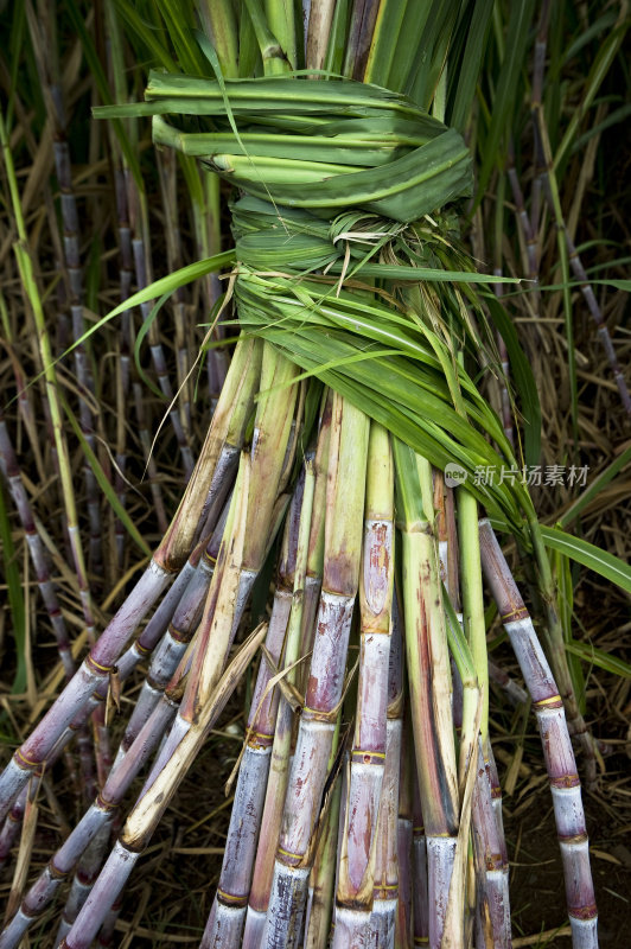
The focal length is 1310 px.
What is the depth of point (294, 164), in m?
1.149
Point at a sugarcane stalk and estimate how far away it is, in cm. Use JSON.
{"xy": [261, 741], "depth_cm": 126.7}
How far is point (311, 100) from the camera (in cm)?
112.8
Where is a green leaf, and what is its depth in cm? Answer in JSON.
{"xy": [160, 290], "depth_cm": 123.3}
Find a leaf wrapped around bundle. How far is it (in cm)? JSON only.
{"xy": [314, 144], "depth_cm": 114.2}
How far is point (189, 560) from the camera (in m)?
1.355
